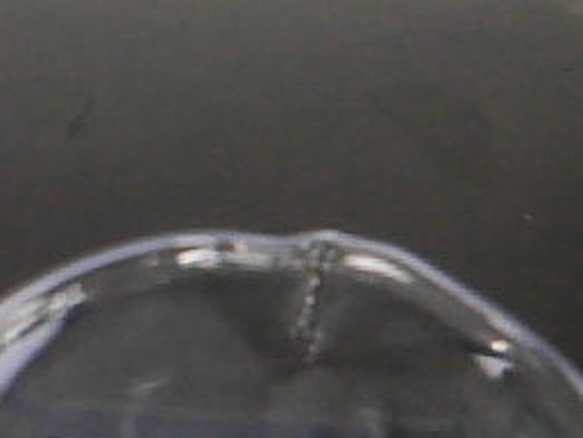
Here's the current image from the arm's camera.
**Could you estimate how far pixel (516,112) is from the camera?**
It's 82.9 cm away.

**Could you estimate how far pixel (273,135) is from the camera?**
It's 75.7 cm away.

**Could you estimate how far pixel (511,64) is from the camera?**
It's 90.9 cm away.

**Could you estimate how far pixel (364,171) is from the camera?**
It's 72.4 cm away.

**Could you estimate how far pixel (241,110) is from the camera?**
It's 78.8 cm away.

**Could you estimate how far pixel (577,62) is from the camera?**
It's 92.8 cm away.

